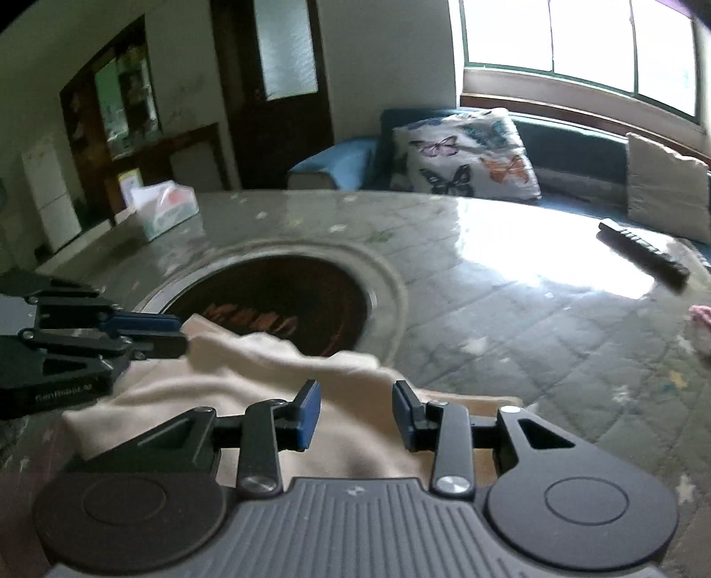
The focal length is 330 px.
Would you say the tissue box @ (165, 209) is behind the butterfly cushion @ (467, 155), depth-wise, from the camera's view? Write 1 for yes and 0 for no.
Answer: 0
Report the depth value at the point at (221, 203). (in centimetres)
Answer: ~59.2 centimetres.
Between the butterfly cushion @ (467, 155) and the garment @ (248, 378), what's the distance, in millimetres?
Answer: ~1392 millimetres.
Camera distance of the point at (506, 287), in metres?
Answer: ~0.295 metres.
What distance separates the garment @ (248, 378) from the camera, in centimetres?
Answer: ~21.8 centimetres.
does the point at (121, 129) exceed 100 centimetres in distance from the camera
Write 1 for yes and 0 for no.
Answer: 1
